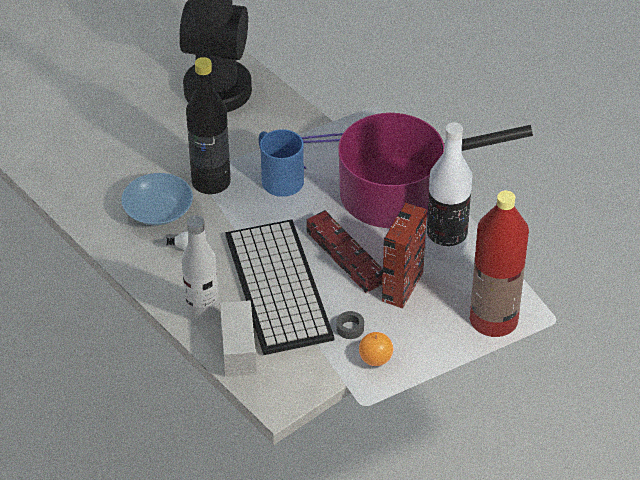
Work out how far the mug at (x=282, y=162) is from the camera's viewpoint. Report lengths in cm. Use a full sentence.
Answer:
Measured from the camera, the mug at (x=282, y=162) is 336cm away.
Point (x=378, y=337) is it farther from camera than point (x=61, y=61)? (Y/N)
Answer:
N
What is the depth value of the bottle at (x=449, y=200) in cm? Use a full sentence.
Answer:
From where the picture was taken, the bottle at (x=449, y=200) is about 320cm away.
